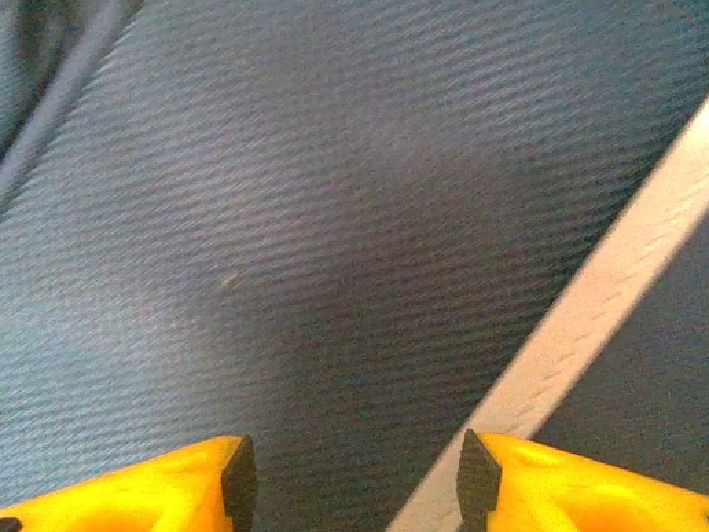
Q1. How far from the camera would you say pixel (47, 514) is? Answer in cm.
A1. The camera is 6.4 centimeters from pixel (47, 514).

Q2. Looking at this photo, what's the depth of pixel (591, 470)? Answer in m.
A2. Roughly 0.074 meters from the viewpoint.

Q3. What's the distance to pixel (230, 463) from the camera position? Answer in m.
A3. About 0.079 meters.

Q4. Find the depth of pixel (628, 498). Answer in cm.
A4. Close to 6.9 centimeters.

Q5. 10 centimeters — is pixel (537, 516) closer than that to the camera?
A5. yes

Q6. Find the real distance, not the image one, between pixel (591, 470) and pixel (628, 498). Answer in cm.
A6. It's about 0.6 centimeters.

